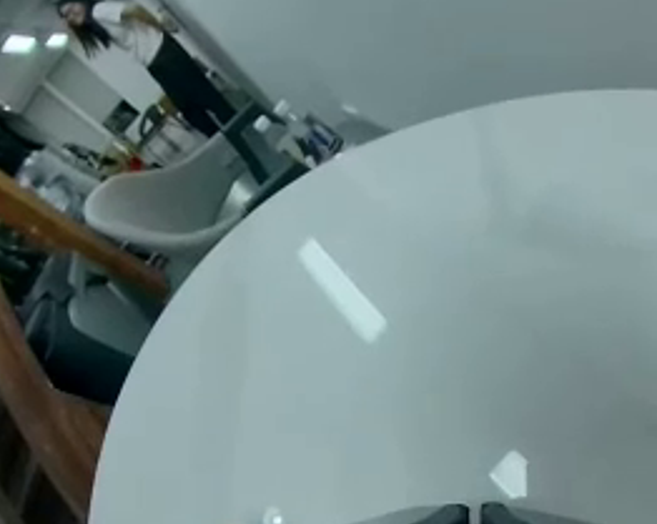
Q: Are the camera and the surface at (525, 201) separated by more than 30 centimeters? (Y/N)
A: N
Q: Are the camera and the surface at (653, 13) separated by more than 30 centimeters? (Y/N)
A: N
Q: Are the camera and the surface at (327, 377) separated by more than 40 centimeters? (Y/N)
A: N
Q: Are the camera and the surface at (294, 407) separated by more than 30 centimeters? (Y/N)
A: N
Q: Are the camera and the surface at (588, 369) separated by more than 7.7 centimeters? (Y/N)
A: Y
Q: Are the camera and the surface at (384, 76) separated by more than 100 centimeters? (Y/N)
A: N
